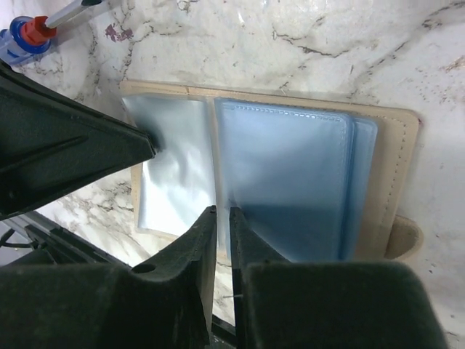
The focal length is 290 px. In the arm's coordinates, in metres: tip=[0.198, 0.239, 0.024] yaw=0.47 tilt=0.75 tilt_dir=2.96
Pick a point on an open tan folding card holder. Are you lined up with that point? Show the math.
Open tan folding card holder: pixel (290, 167)
Going straight down, the gripper lands at: (239, 202)
Error right in the image ≈ 0.034 m
Error up in the image ≈ 0.032 m
Image right, in the arm's axes = (cos(yaw), sin(yaw)) = (cos(0.47), sin(0.47)) = (0.892, 0.453)
Image up, in the arm's axes = (-sin(yaw), cos(yaw)) = (-0.453, 0.892)
Move = error right · image right + error up · image up = 0.034 · (0.892, 0.453) + 0.032 · (-0.453, 0.892) = (0.016, 0.044) m
New position = tip + move = (0.198, 0.239) + (0.016, 0.044) = (0.214, 0.283) m
Distance to move = √(0.016² + 0.044²) = 0.047 m
Lined up (within 0.02 m)? 0.047 ≥ 0.02, so no
